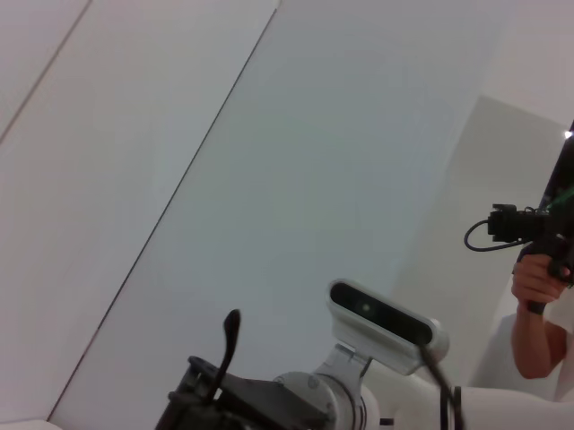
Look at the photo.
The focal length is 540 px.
* **camera range to the spot at pixel [445, 56]:** 0.95 meters
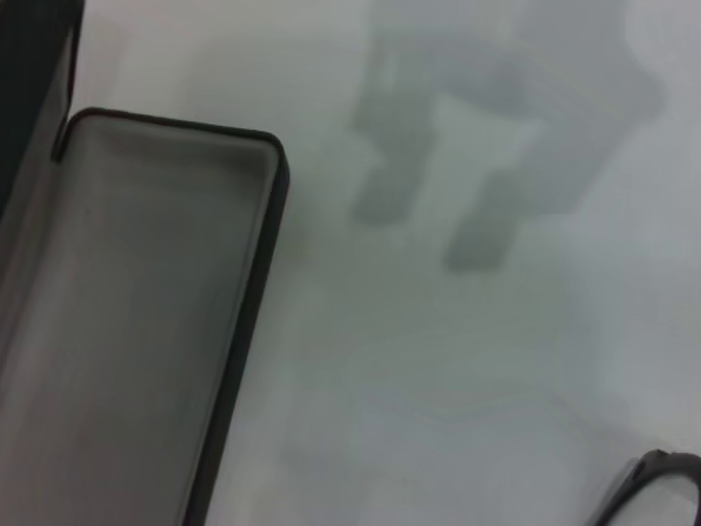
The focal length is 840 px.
* **camera range to the spot at pixel [286, 501]:** 0.21 meters
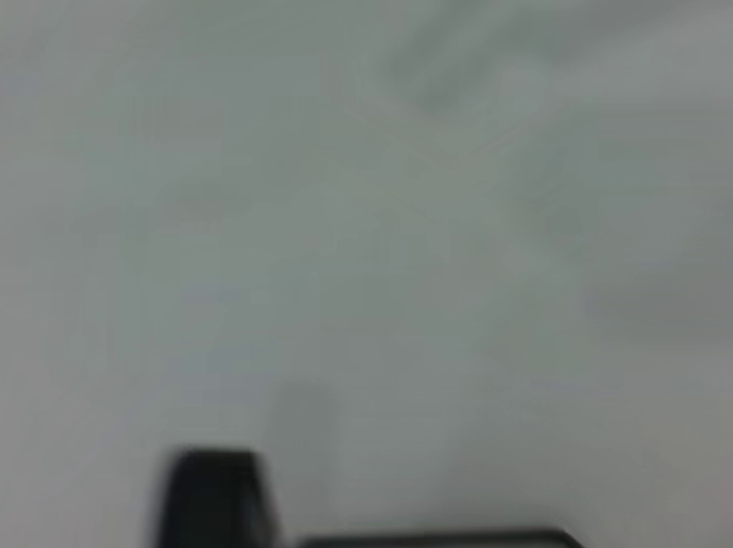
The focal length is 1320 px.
* **camera range to the spot at pixel [449, 253]:** 0.30 meters
